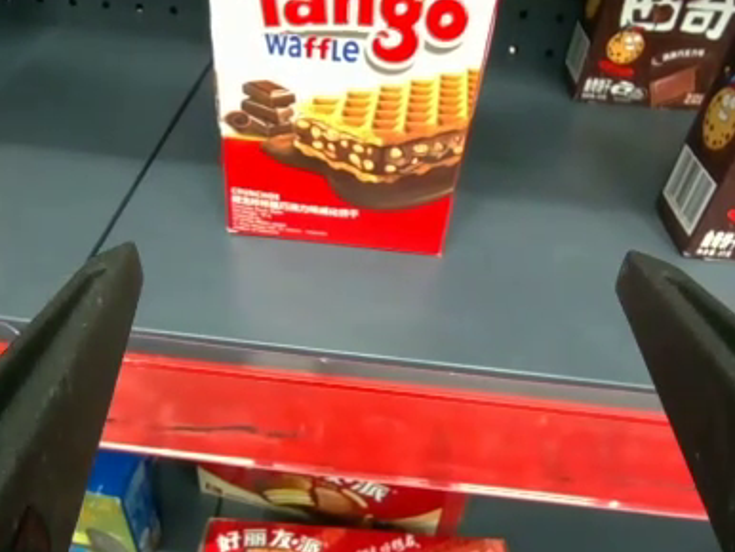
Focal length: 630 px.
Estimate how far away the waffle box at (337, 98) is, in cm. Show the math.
Physical size ≈ 9.6 cm
Edges: (218, 98), (476, 98)
Apparent size = 476 − 218 = 258 px
Depth = focal length × physical size ÷ apparent size = 630 × 9.6 ÷ 258 = 23.4 cm
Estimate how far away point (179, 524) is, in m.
0.602
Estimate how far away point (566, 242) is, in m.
0.287
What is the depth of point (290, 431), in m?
0.234
